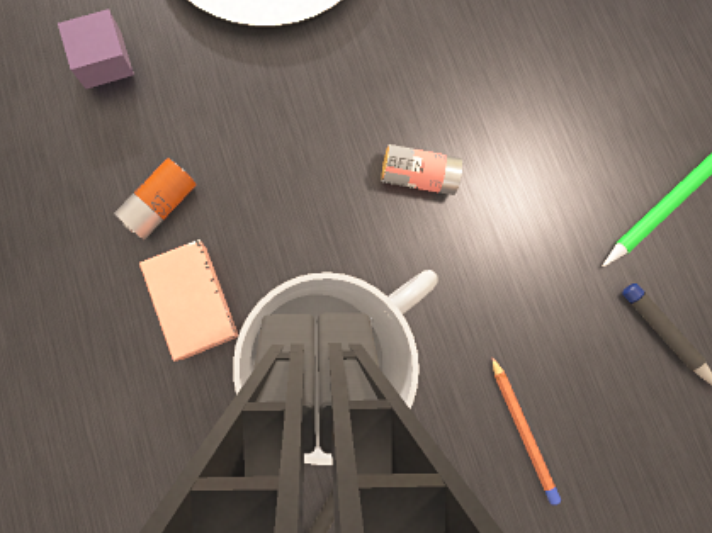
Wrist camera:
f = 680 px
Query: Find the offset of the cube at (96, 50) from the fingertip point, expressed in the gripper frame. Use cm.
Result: Left: 14.3 cm, up: 4.9 cm and forward: 32.5 cm.
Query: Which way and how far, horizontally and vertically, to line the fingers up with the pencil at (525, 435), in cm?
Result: Right: 13.4 cm and down: 18.7 cm.
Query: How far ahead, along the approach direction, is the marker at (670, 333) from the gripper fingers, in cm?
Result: About 27.6 cm.
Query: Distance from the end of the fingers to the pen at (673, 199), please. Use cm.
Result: About 40.6 cm.
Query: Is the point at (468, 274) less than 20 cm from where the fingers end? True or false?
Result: False.
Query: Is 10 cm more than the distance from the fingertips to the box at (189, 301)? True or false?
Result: False.
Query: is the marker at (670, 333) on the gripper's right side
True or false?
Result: True.
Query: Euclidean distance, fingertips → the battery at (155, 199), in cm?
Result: About 31.1 cm.
